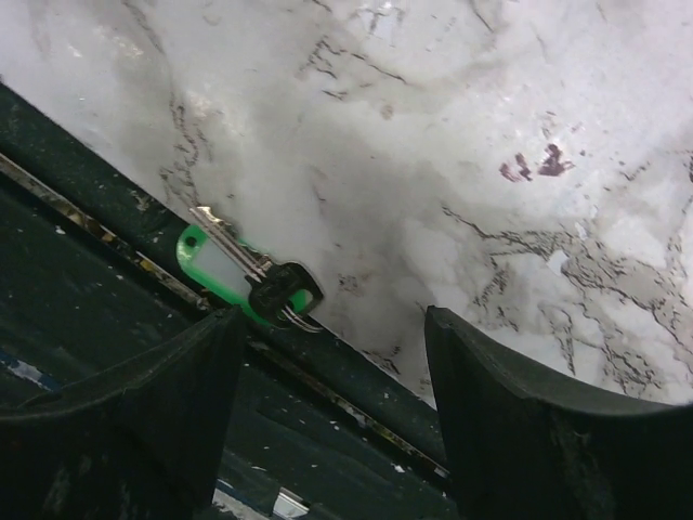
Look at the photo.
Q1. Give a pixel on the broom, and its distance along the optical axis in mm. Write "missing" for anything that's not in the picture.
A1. missing

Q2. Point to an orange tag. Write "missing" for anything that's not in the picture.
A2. missing

